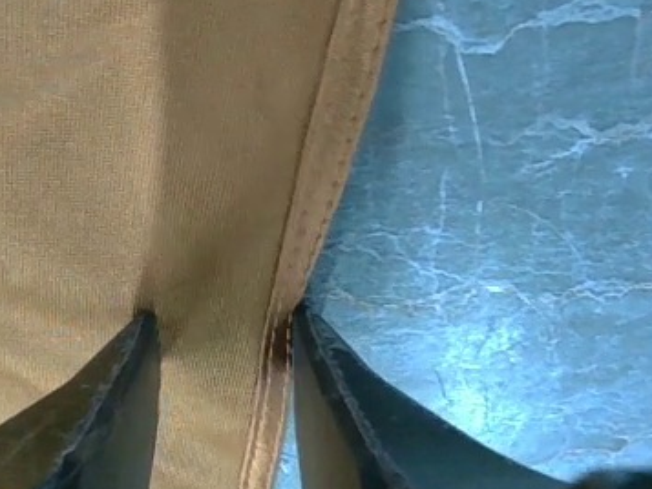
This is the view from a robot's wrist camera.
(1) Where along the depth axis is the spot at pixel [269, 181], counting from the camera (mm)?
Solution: 131
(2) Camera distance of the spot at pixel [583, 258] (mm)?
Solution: 150
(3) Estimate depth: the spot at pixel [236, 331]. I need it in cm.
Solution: 15.1
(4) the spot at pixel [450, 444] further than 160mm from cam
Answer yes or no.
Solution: no
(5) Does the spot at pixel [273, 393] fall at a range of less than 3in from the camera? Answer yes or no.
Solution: no
